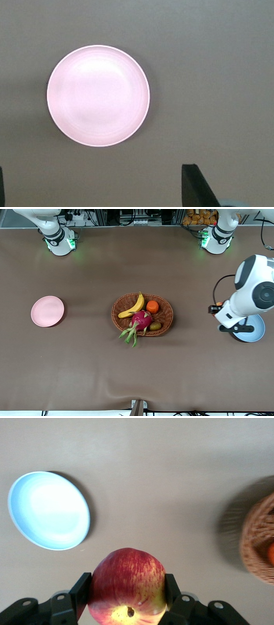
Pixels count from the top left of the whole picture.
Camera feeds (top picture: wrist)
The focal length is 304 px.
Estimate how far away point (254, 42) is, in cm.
58.0
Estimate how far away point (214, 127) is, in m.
0.60
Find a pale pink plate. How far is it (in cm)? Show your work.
Pixel: (98, 94)
Endpoints: (46, 95), (150, 95)
Size in the image = 150 − 46 = 104 px
True size ≈ 19.7 cm
Depth = focal length × true size ÷ size in the image = 304 × 19.7 ÷ 104 = 57.6 cm
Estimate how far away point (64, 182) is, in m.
0.62
